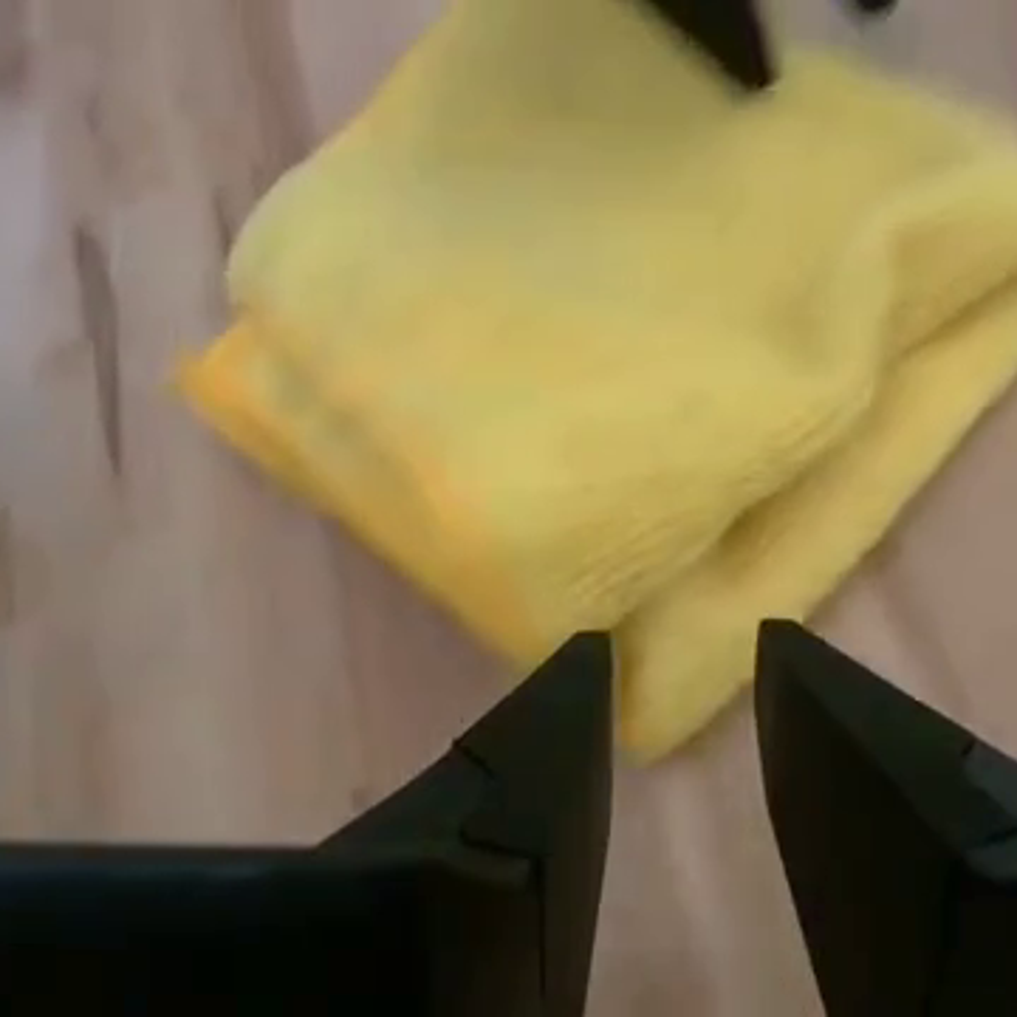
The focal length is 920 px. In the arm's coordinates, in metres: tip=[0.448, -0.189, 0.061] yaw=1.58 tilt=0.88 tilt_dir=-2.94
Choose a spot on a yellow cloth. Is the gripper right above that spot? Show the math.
Yellow cloth: at (645, 309)
Spot straight below the gripper: (738, 786)
Error right in the image ≈ -0.008 m
Error up in the image ≈ 0.083 m
Image right, in the arm's axes = (cos(yaw), sin(yaw)) = (cos(1.58), sin(1.58)) = (-0.009, 1.000)
Image up, in the arm's axes = (-sin(yaw), cos(yaw)) = (-1.000, -0.009)
Move = error right × image right + error up × image up = -0.008 × (-0.009, 1.000) + 0.083 × (-1.000, -0.009) = (-0.083, -0.009) m
New position = tip + move = (0.448, -0.189) + (-0.083, -0.009) = (0.365, -0.198) m
Length of the move = √((-0.083)² + (-0.009)²) = 0.083 m
Lined up (within 0.02 m)? 0.083 ≥ 0.02, so no
